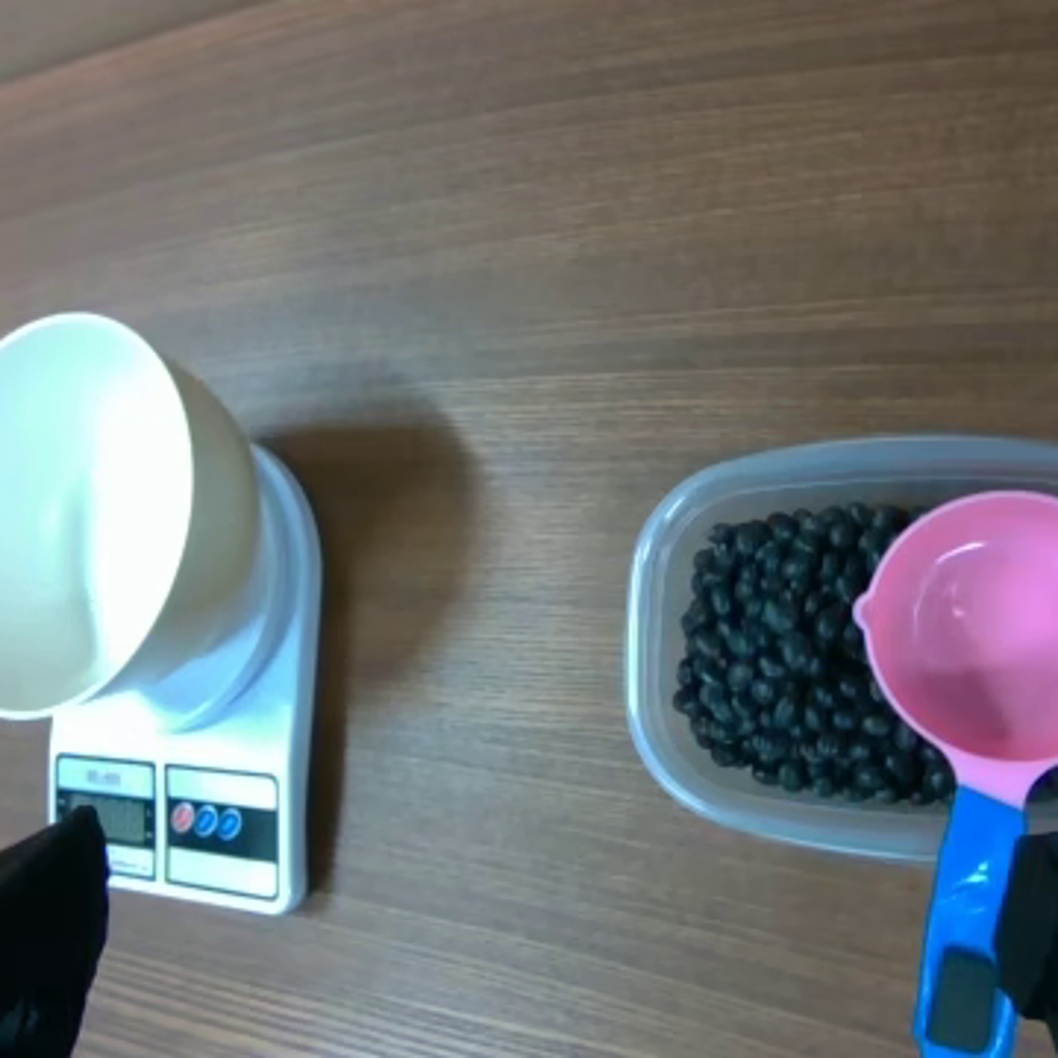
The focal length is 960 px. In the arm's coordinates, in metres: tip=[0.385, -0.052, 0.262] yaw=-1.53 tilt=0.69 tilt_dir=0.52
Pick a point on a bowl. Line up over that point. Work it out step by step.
Bowl: pixel (66, 515)
Going straight down, the gripper lands at: (825, 754)
Gap right in the picture ≈ -0.346 m
Gap up in the picture ≈ 0.099 m
Picture right, in the arm's axes = (cos(yaw), sin(yaw)) = (cos(-1.53), sin(-1.53)) = (0.041, -0.999)
Picture up, in the arm's axes = (-sin(yaw), cos(yaw)) = (0.999, 0.041)
Move = gap right × picture right + gap up × picture up = -0.346 × (0.041, -0.999) + 0.099 × (0.999, 0.041) = (0.085, 0.350) m
New position = tip + move = (0.385, -0.052) + (0.085, 0.350) = (0.470, 0.298) m
Distance to move = √(0.085² + 0.350²) = 0.360 m
Lined up before the move (within 0.02 m)? 0.360 ≥ 0.02, so no
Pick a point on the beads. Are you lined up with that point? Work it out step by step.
Beads: pixel (786, 662)
Going straight down, the gripper lands at: (825, 754)
Gap right in the picture ≈ -0.011 m
Gap up in the picture ≈ 0.028 m
Picture right, in the arm's axes = (cos(yaw), sin(yaw)) = (cos(-1.53), sin(-1.53)) = (0.041, -0.999)
Picture up, in the arm's axes = (-sin(yaw), cos(yaw)) = (0.999, 0.041)
Move = gap right × picture right + gap up × picture up = -0.011 × (0.041, -0.999) + 0.028 × (0.999, 0.041) = (0.028, 0.012) m
New position = tip + move = (0.385, -0.052) + (0.028, 0.012) = (0.413, -0.040) m
Distance to move = √(0.028² + 0.012²) = 0.030 m
Lined up (within 0.02 m)? 0.030 ≥ 0.02, so no
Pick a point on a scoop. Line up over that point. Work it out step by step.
Scoop: pixel (1015, 636)
Going straight down, the gripper lands at: (825, 754)
Gap right in the picture ≈ 0.057 m
Gap up in the picture ≈ 0.036 m
Picture right, in the arm's axes = (cos(yaw), sin(yaw)) = (cos(-1.53), sin(-1.53)) = (0.041, -0.999)
Picture up, in the arm's axes = (-sin(yaw), cos(yaw)) = (0.999, 0.041)
Move = gap right × picture right + gap up × picture up = 0.057 × (0.041, -0.999) + 0.036 × (0.999, 0.041) = (0.038, -0.055) m
New position = tip + move = (0.385, -0.052) + (0.038, -0.055) = (0.423, -0.107) m
Distance to move = √(0.038² + (-0.055)²) = 0.067 m
Lined up before the move (within 0.02 m)? 0.067 ≥ 0.02, so no
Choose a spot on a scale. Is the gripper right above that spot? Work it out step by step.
Scale: pixel (183, 830)
Going straight down, the gripper lands at: (825, 754)
Gap right in the picture ≈ -0.293 m
Gap up in the picture ≈ -0.045 m
Picture right, in the arm's axes = (cos(yaw), sin(yaw)) = (cos(-1.53), sin(-1.53)) = (0.041, -0.999)
Picture up, in the arm's axes = (-sin(yaw), cos(yaw)) = (0.999, 0.041)
Move = gap right × picture right + gap up × picture up = -0.293 × (0.041, -0.999) + (-0.045) × (0.999, 0.041) = (-0.057, 0.291) m
New position = tip + move = (0.385, -0.052) + (-0.057, 0.291) = (0.328, 0.239) m
Distance to move = √((-0.057)² + 0.291²) = 0.297 m
Lined up (within 0.02 m)? 0.297 ≥ 0.02, so no
